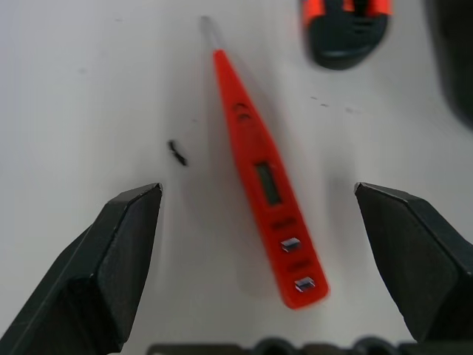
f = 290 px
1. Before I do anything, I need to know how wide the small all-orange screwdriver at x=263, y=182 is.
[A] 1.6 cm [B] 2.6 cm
[A]
